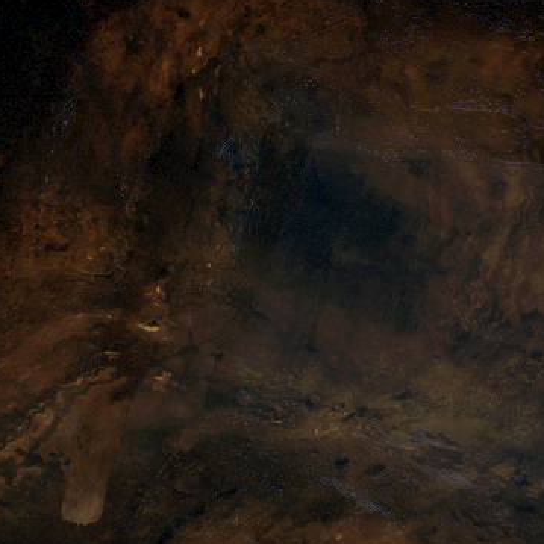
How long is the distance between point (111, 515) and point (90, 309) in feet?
6.31

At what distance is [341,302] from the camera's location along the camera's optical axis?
29.4ft

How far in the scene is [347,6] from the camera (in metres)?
3.57

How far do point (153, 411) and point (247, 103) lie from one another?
151 inches

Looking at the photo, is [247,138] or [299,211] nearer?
[247,138]

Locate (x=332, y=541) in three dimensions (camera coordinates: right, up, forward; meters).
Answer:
(0.60, -2.55, 4.80)

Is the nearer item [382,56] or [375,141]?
[382,56]

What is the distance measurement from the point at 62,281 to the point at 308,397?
5.53 m

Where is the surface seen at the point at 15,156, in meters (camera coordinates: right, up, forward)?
(-1.62, 0.75, 3.30)

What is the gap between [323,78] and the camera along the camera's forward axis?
5248 millimetres

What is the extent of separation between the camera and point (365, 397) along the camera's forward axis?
27.5 ft

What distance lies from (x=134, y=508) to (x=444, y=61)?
497cm

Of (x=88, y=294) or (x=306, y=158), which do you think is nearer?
(x=88, y=294)

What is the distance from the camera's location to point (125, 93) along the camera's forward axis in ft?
12.8

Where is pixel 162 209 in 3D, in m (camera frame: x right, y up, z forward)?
(-0.90, 0.54, 4.22)

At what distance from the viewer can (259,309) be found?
9.41m

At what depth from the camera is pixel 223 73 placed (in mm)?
4491

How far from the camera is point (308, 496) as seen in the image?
5.23 metres

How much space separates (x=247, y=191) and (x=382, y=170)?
3.24 metres

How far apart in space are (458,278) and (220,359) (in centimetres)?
428

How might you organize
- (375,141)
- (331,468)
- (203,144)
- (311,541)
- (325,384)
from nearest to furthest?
(311,541) < (203,144) < (331,468) < (375,141) < (325,384)

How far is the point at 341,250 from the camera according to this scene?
9.02 m

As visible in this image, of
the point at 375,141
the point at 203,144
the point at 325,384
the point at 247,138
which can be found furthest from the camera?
the point at 325,384
